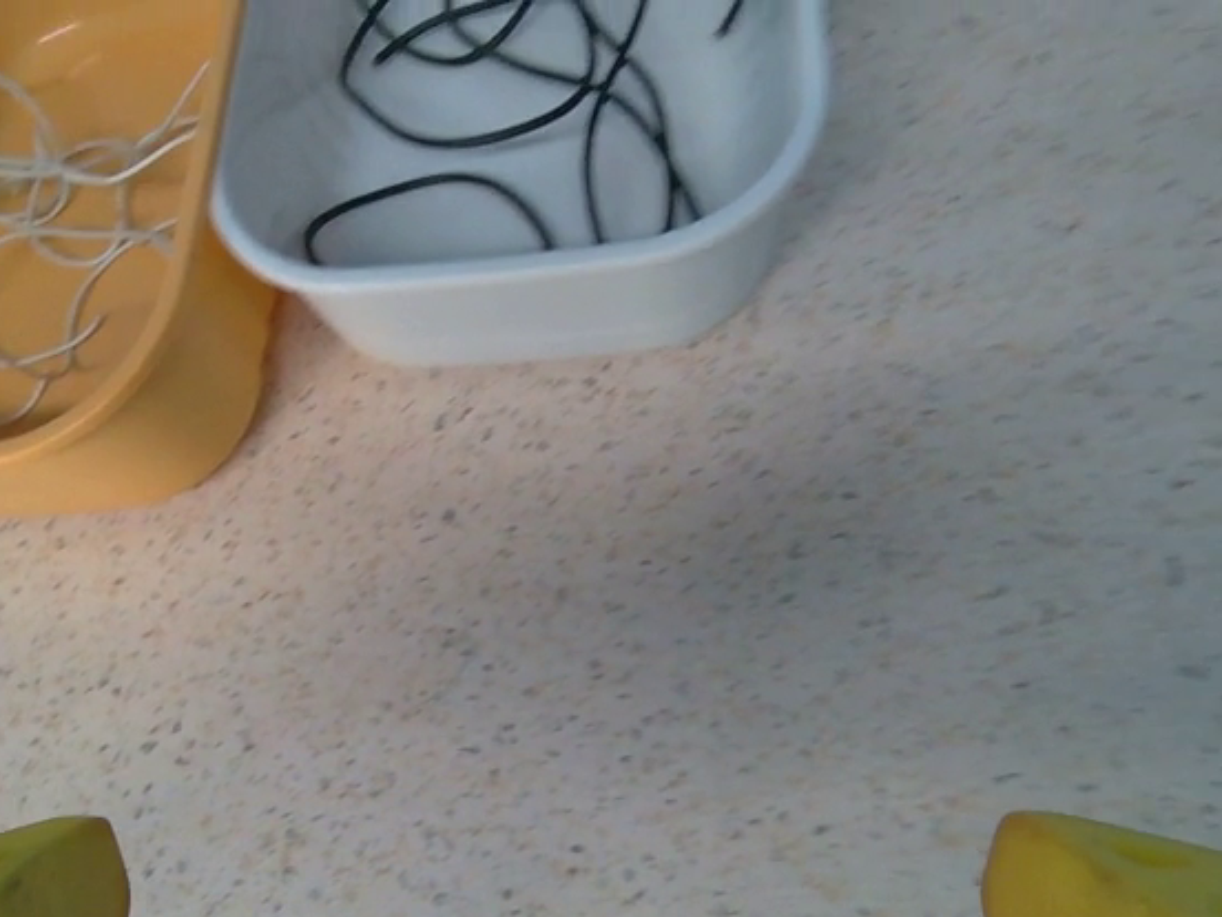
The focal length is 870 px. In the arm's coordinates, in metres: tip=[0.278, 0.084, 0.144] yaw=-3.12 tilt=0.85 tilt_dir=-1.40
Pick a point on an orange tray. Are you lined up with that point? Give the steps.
Orange tray: at (49, 477)
Where the gripper would land if lowered vertically: (647, 876)
Gap right in the image ≈ -0.151 m
Gap up in the image ≈ 0.100 m
Image right, in the arm's axes = (cos(yaw), sin(yaw)) = (cos(-3.12), sin(-3.12)) = (-1.000, -0.022)
Image up, in the arm's axes = (-sin(yaw), cos(yaw)) = (0.022, -1.000)
Move = gap right * image right + gap up * image up = -0.151 * (-1.000, -0.022) + 0.100 * (0.022, -1.000) = (0.153, -0.097) m
Goal = tip + move = (0.278, 0.084) + (0.153, -0.097) = (0.431, -0.013) m
Length of the move = sqrt(0.153^2 + (-0.097)^2) = 0.181 m
Lined up (within 0.02 m)? 0.181 >= 0.02, so no
